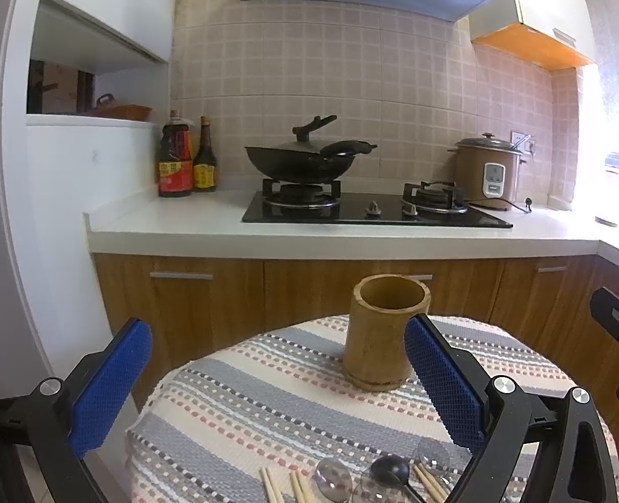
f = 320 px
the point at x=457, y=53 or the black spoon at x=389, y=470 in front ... black spoon at x=389, y=470
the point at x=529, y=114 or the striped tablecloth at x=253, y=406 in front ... striped tablecloth at x=253, y=406
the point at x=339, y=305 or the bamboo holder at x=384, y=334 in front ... bamboo holder at x=384, y=334
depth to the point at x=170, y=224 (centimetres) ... 65.2
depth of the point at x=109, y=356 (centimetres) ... 7.7
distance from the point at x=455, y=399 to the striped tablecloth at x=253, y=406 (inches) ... 12.7
